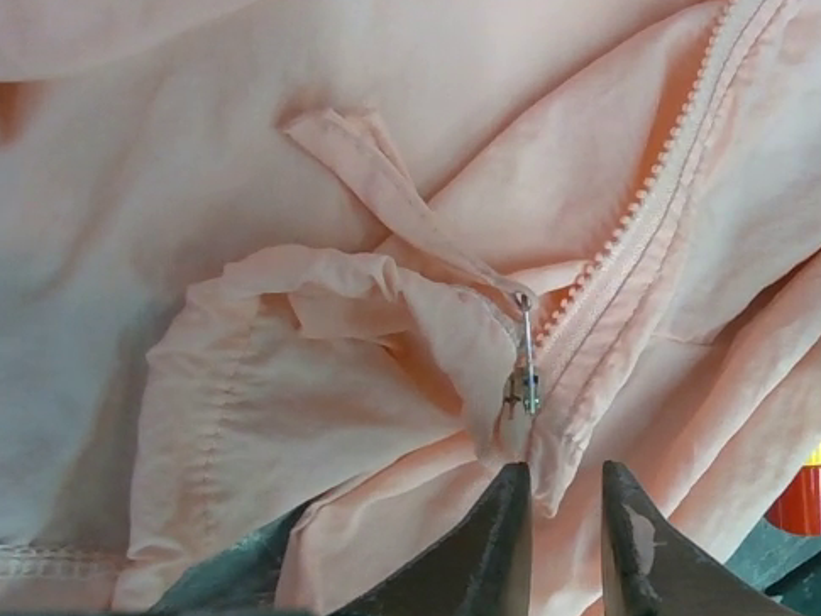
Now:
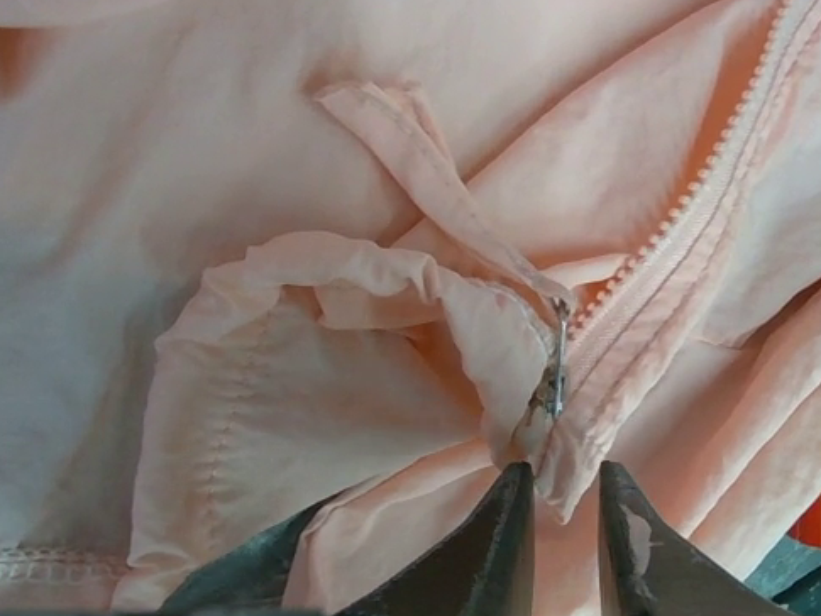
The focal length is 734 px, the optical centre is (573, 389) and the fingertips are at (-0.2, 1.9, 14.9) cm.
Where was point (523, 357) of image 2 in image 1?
[491, 346]
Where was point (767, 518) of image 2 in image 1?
[742, 503]
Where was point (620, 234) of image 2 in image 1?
[578, 242]
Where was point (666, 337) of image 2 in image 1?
[628, 337]
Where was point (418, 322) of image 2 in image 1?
[392, 330]
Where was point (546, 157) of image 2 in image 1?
[502, 174]
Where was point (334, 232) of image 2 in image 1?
[303, 245]
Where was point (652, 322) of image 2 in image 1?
[614, 324]
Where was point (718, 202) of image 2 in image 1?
[666, 207]
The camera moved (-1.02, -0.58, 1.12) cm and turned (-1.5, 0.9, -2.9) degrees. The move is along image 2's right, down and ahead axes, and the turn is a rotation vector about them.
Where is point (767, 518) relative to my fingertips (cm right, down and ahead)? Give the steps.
In image 1: (742, 503)
Lens distortion: small
Corrected for the turn = (742, 503) rotated by (1.5, -0.9, 2.9) degrees = (724, 491)
Shift in x = 724 - 767 = -43 px
Pixels from centre = 724 - 573 = 151 px
Depth = (focal length * move right - pixels from centre * move ahead) / shift = (734 * (-1.02) - 151 * 1.12) / (-43) = (-748.68 - 169.12) / (-43) = -917.8 / (-43) = 21.3 cm
Right of the camera = (x - centre x) * depth / focal length = (767 - 573) * 21.3 / 734 = 5.6 cm
Down from the camera = (y - centre y) * depth / focal length = (518 - 389) * 21.3 / 734 = 3.7 cm
Offset = (right, down, depth) - fingertips = (5.6, 3.7, 21.3) - (-0.2, 1.9, 14.9) = (5.8, 1.8, 6.4) cm
Between the fingers? no
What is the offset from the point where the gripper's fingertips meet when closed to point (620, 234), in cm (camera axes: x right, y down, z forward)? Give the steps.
In image 1: (578, 242)
Lens distortion: small
Corrected for the turn = (578, 242) rotated by (1.5, -0.9, 2.9) degrees = (574, 222)
Shift in x = 574 - 620 = -46 px
Pixels from centre = 574 - 573 = 1 px
Depth = (focal length * move right - pixels from centre * move ahead) / shift = (734 * (-1.02) - 1 * 1.12) / (-46) = (-748.68 - 1.12) / (-46) = -749.8 / (-46) = 16.3 cm
Right of the camera = (x - centre x) * depth / focal length = (620 - 573) * 16.3 / 734 = 1.0 cm
Down from the camera = (y - centre y) * depth / focal length = (234 - 389) * 16.3 / 734 = -3.4 cm
Offset = (right, down, depth) - fingertips = (1.0, -3.4, 16.3) - (-0.2, 1.9, 14.9) = (1.2, -5.3, 1.4) cm
Between the fingers? no
